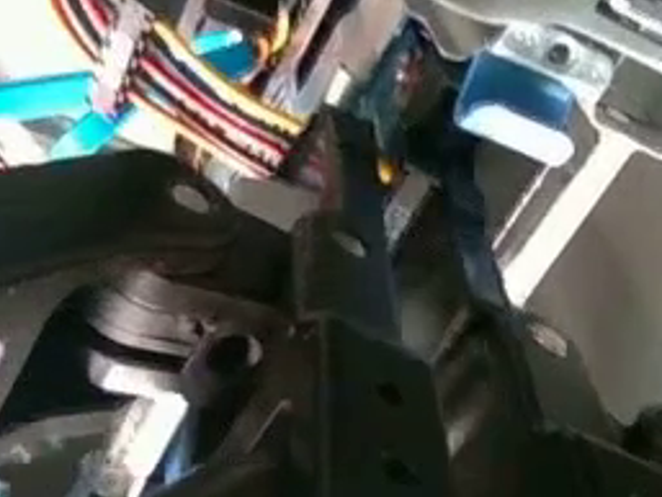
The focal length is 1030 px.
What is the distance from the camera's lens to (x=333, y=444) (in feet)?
0.268

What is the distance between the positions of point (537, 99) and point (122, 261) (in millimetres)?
66

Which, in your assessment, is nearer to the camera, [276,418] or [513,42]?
[276,418]

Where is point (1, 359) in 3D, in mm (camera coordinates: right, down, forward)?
(-30, 10, 91)

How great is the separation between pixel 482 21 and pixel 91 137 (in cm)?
13.2

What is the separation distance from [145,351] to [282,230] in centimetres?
2.5

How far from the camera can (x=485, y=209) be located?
0.489 ft

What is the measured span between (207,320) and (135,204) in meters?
0.015

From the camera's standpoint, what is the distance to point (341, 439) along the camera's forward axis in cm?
8.2

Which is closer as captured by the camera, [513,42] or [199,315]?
[199,315]

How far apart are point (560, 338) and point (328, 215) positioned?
3.2cm

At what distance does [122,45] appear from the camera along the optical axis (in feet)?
0.472

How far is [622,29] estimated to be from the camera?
126 millimetres

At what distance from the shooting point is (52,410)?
10.0 cm

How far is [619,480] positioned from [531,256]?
67 mm

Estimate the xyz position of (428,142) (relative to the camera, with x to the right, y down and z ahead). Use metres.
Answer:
(0.015, -0.016, 0.155)

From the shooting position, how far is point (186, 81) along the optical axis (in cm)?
14.7

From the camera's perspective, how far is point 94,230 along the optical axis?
10.3cm

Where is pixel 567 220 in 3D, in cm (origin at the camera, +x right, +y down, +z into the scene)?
(3.6, -0.4, 15.8)

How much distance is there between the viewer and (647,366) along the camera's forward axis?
0.732 ft
